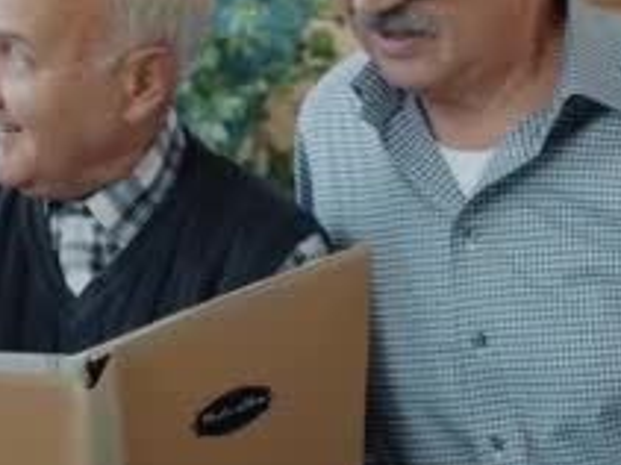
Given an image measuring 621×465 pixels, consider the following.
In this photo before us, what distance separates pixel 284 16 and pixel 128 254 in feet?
9.85

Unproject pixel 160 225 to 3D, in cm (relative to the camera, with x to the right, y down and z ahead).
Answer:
(-13, -1, 158)

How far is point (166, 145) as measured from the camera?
161cm

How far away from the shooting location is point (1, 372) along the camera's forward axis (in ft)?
3.80

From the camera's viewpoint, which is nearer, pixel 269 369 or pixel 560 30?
pixel 269 369

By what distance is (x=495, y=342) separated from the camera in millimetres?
1613

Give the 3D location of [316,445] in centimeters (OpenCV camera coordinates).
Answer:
(0, 16, 138)

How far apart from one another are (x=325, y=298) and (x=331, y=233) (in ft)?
1.54

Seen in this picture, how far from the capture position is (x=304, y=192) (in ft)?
6.16

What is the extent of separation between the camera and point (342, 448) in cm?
141

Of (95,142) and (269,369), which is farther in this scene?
(95,142)

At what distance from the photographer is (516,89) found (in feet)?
5.54

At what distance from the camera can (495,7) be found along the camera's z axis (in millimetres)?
1624

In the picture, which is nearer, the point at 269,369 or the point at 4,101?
the point at 269,369

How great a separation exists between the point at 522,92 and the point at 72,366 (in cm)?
68

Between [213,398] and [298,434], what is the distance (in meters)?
0.12

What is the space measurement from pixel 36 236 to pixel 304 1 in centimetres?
292

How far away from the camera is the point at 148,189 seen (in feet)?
5.22

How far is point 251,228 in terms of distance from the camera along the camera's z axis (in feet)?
5.08

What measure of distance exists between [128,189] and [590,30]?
0.45 m

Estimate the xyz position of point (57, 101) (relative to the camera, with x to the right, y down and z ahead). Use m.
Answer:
(-0.22, -0.11, 1.53)
